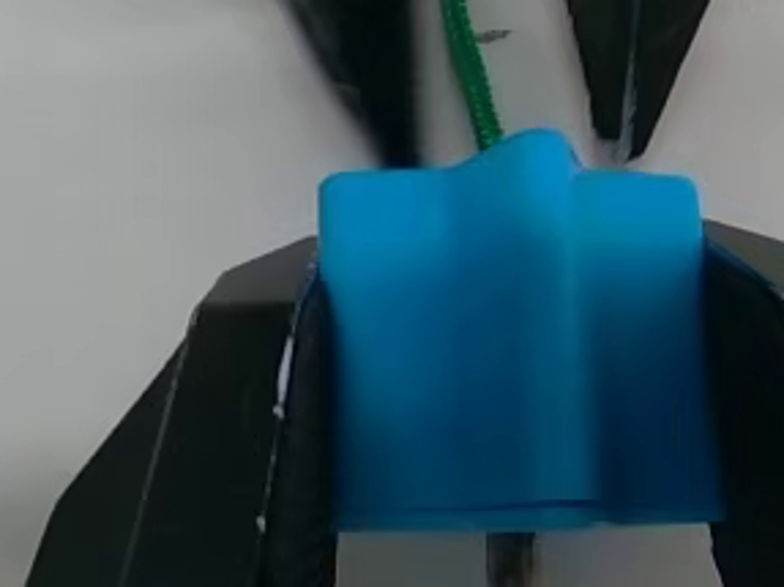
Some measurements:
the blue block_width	2.9 cm
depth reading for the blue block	8.0 cm
